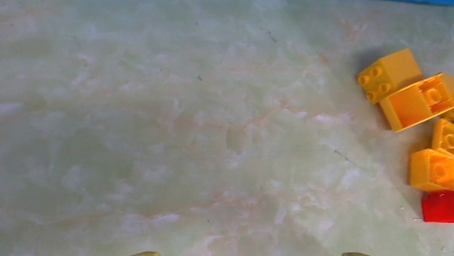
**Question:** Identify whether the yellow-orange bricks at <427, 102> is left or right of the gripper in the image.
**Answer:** Right

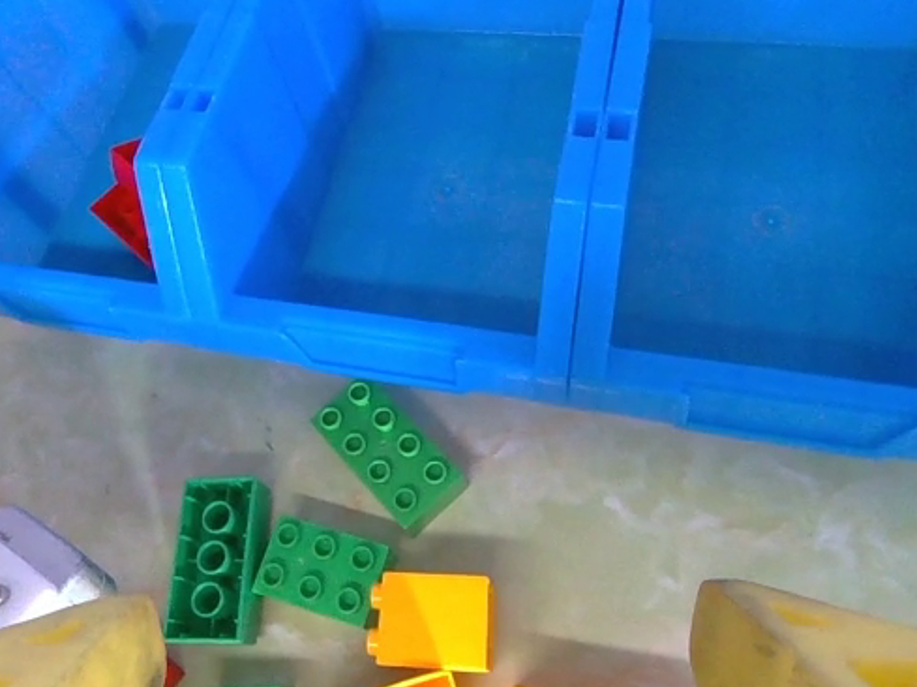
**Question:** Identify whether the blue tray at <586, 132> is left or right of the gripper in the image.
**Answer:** Right

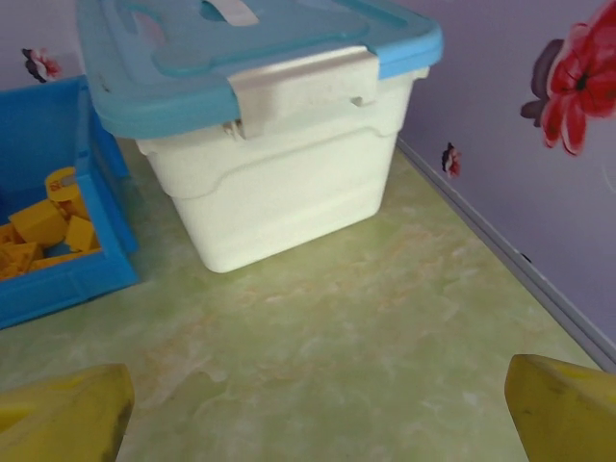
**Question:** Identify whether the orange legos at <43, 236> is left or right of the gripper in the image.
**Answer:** Left

